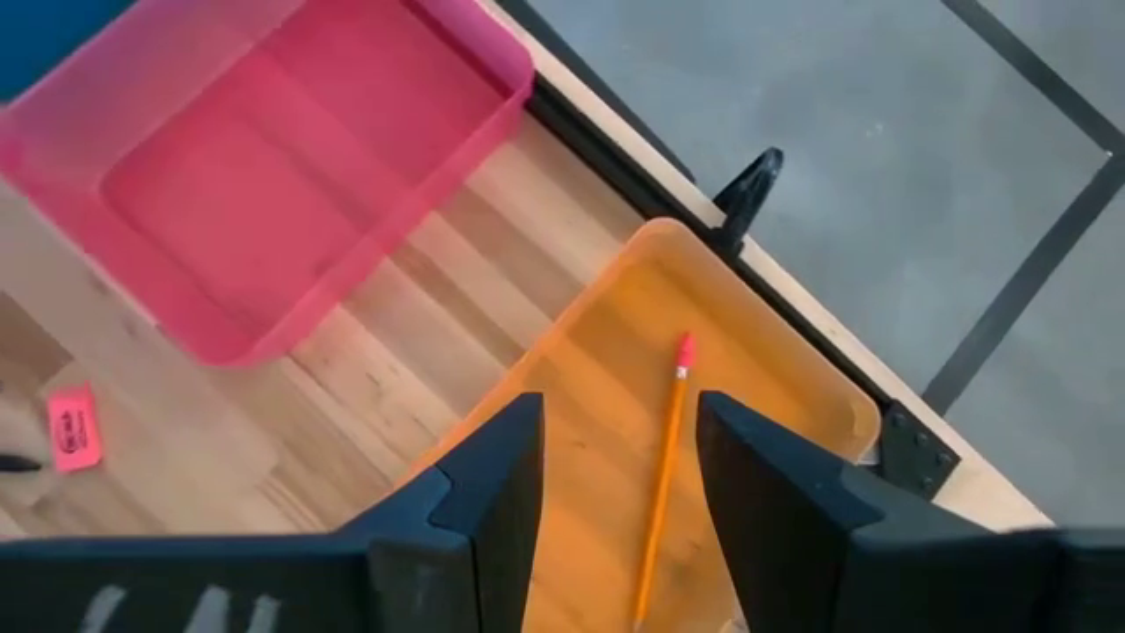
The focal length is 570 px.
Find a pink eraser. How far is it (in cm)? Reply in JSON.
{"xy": [76, 440], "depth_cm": 34.5}
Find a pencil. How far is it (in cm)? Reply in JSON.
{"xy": [686, 357], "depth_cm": 38.6}
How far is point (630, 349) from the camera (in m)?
0.39
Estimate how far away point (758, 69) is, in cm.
136.0
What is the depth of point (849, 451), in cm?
34.8
